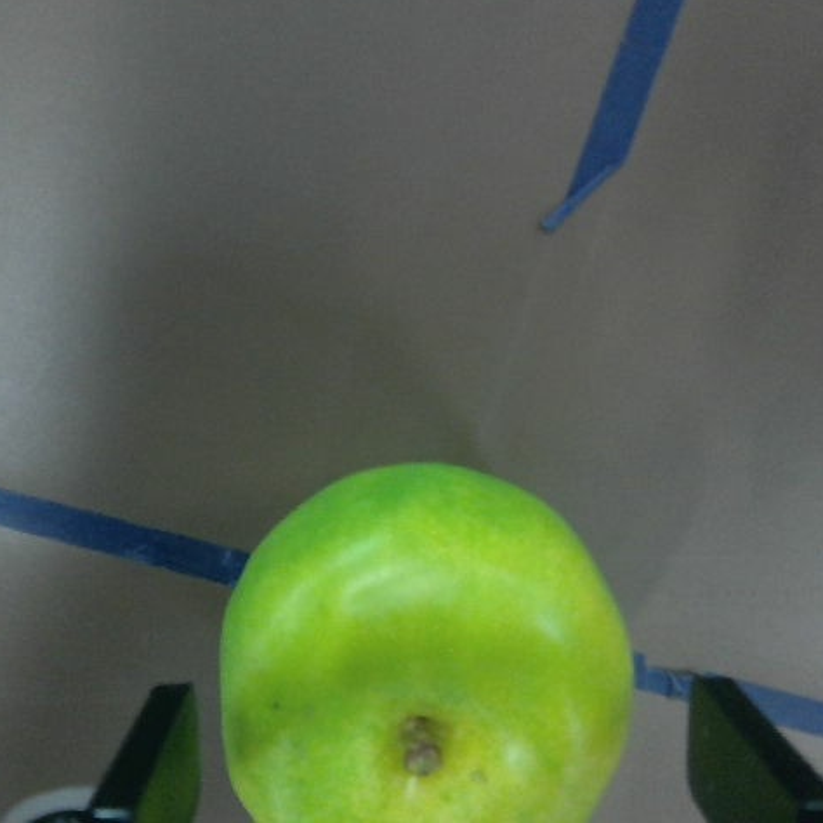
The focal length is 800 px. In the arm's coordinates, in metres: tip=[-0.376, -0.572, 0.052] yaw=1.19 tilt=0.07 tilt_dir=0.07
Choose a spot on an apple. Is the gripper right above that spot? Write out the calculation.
Apple: pixel (426, 650)
Where the gripper would land: (436, 698)
Offset right in the image ≈ -0.004 m
Offset up in the image ≈ 0.021 m
Image right, in the arm's axes = (cos(yaw), sin(yaw)) = (cos(1.19), sin(1.19)) = (0.372, 0.928)
Image up, in the arm's axes = (-sin(yaw), cos(yaw)) = (-0.928, 0.372)
Move = offset right × image right + offset up × image up = -0.004 × (0.372, 0.928) + 0.021 × (-0.928, 0.372) = (-0.021, 0.004) m
Target = tip + move = (-0.376, -0.572) + (-0.021, 0.004) = (-0.397, -0.568) m
Length of the move = √((-0.021)² + 0.004²) = 0.021 m
Lined up (within 0.02 m)? 0.021 ≥ 0.02, so no
